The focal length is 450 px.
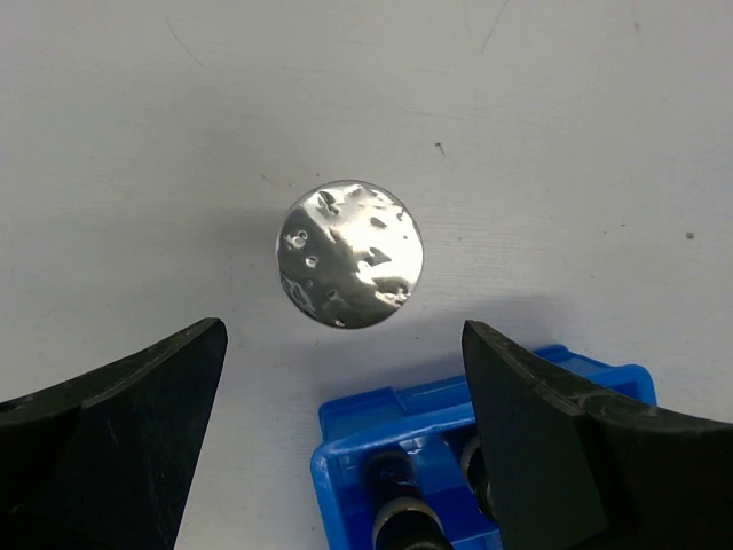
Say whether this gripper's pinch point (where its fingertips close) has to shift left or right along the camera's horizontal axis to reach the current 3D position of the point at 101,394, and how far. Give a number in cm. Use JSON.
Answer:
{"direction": "left", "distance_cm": 4.3}

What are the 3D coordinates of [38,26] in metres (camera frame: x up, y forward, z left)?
(0.166, 0.293, 0.211)

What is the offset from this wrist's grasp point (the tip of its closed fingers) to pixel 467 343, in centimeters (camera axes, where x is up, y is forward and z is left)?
(-0.4, -0.6, -4.0)

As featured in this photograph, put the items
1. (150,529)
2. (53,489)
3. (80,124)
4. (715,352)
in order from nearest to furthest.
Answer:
1. (53,489)
2. (150,529)
3. (80,124)
4. (715,352)

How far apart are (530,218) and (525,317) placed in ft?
0.24

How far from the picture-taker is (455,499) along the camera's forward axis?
1.029 feet

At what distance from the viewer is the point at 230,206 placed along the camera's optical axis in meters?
0.31

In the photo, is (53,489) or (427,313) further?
(427,313)

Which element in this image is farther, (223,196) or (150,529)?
(223,196)

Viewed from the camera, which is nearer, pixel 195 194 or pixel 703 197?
pixel 195 194

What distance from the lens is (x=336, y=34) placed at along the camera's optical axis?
309mm

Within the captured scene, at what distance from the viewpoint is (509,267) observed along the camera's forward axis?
32.8 cm

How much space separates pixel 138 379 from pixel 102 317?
248 millimetres

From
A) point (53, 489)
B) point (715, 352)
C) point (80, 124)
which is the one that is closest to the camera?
point (53, 489)

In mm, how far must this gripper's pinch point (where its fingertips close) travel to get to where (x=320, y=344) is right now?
174

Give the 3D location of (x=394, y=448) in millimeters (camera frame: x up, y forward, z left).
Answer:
(-118, 313, -26)

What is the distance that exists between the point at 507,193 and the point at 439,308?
0.320 ft

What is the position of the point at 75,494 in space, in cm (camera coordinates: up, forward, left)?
(-3.6, 7.5, 4.8)

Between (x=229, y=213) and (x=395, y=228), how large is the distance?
17.5 cm

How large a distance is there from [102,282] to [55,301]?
3.4cm

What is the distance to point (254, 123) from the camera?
1.009ft

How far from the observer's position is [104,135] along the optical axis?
300mm

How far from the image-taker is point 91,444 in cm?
7.9

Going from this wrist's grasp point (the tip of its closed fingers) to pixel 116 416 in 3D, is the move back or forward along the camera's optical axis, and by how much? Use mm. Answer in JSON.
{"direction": "back", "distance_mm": 63}

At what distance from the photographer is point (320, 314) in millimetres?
171

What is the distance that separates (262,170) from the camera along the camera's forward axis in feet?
1.02

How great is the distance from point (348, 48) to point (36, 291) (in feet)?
0.89
